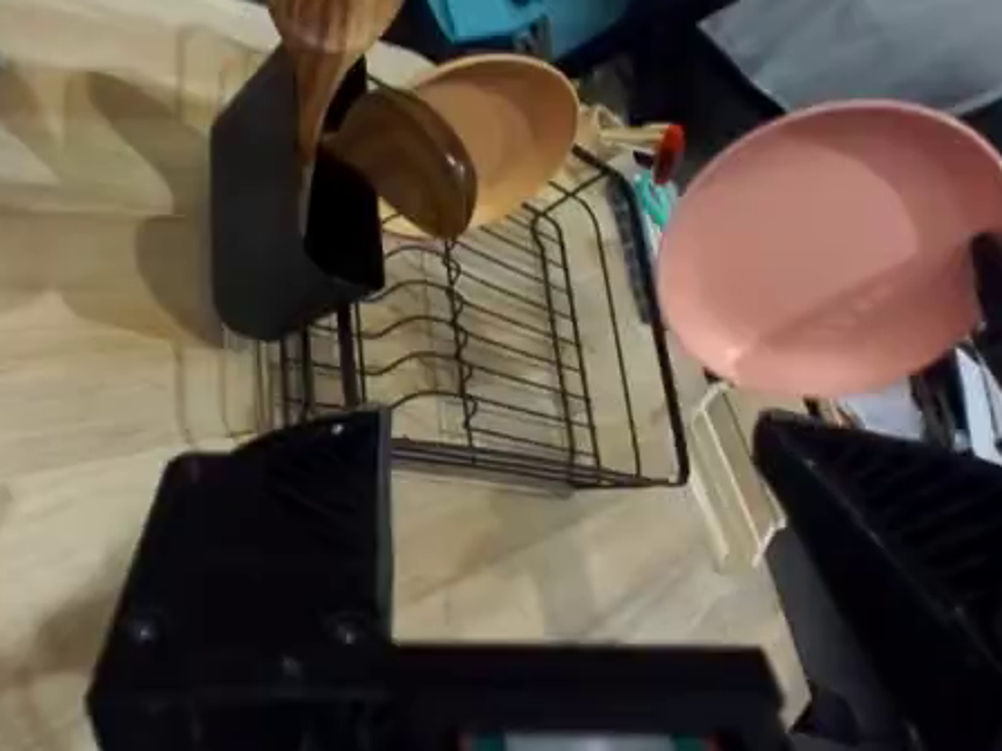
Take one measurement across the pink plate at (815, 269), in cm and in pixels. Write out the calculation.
Real size ≈ 15.5 cm
Edge pixels: (838, 103), (838, 394)
Size in the image = 394 - 103 = 291 px
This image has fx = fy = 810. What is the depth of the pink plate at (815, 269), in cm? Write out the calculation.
Distance from the camera = focal length · real size / size in the image = 810 · 15.5 / 291 = 43.1 cm
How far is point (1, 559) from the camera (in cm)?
37.0
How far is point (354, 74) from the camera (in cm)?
46.1
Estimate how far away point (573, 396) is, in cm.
77.4
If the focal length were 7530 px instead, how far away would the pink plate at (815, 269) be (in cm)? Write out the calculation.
Distance from the camera = focal length · real size / size in the image = 7530 · 15.5 / 291 = 401.1 cm
